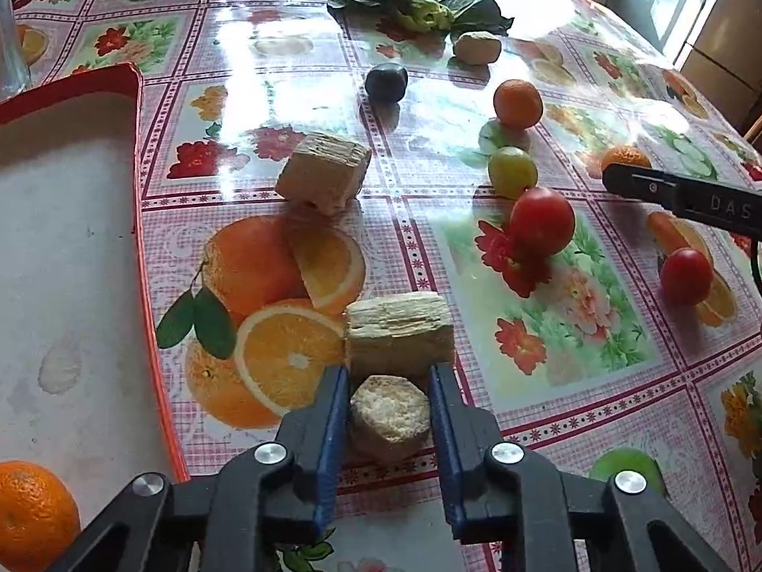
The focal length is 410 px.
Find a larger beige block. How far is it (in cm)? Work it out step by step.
Location: (399, 334)
Opposite edges: (347, 337), (453, 337)
Apparent size = 453 − 347 = 106 px
True size ≈ 3.3 cm
Depth = focal length × true size ÷ apparent size = 410 × 3.3 ÷ 106 = 12.8 cm
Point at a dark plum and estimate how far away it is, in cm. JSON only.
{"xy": [386, 83], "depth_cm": 22.7}
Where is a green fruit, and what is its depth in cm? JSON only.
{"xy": [512, 171], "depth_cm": 19.3}
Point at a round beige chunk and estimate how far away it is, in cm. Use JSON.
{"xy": [389, 417], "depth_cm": 11.1}
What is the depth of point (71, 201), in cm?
15.3
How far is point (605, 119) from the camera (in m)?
0.304
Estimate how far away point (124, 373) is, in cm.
11.7
